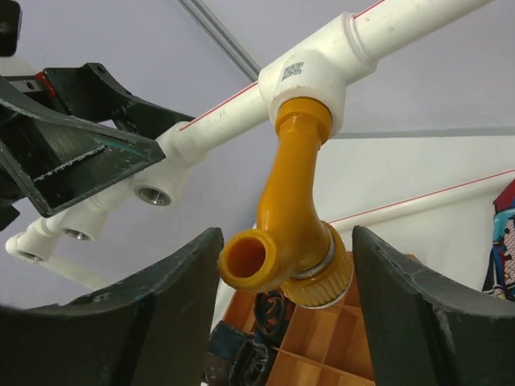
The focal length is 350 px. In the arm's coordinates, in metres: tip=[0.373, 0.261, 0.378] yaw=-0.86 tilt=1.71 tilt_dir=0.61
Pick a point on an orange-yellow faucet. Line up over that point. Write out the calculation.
Orange-yellow faucet: at (288, 255)
Spot straight below the gripper: (286, 233)
Offset right in the picture ~ 0.009 m
Offset up in the picture ~ -0.023 m
Picture right, in the arm's axes = (cos(yaw), sin(yaw)) = (cos(-0.86), sin(-0.86)) = (0.652, -0.758)
Picture up, in the arm's axes = (-sin(yaw), cos(yaw)) = (0.758, 0.652)
Move = offset right * picture right + offset up * picture up = 0.009 * (0.652, -0.758) + (-0.023) * (0.758, 0.652) = (-0.012, -0.022) m
Goal = tip + move = (0.373, 0.261) + (-0.012, -0.022) = (0.361, 0.239) m
Length of the move = sqrt((-0.012)**2 + (-0.022)**2) = 0.025 m
Lined up already (within 0.02 m)? 0.025 >= 0.02, so no
